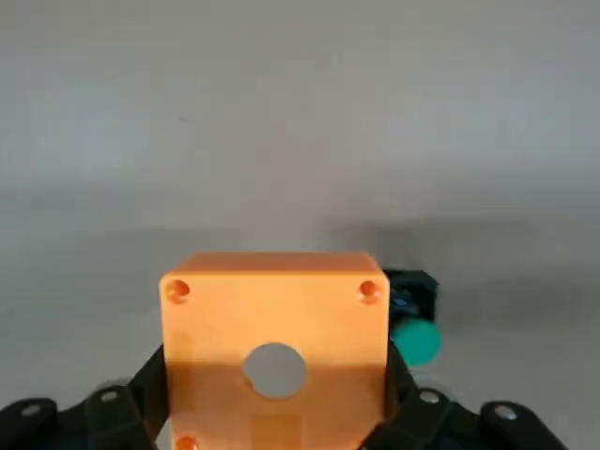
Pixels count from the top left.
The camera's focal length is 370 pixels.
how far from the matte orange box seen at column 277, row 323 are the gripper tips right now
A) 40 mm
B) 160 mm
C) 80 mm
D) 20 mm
A)

